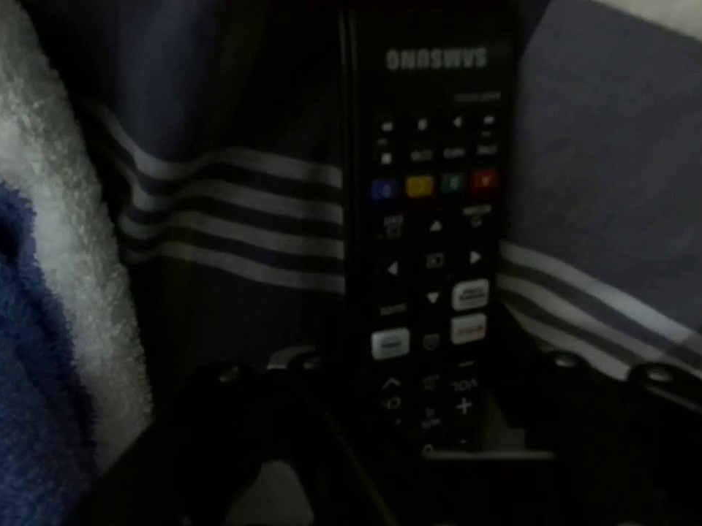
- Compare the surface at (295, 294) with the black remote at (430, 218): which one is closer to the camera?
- The black remote at (430, 218).
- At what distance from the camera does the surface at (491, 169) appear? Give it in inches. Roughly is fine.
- 5 in.
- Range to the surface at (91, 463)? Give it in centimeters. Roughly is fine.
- 15 cm.
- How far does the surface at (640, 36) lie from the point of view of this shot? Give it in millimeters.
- 121 mm.
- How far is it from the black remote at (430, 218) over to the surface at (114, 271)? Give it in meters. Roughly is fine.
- 0.09 m.
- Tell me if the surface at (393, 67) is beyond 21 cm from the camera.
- No.
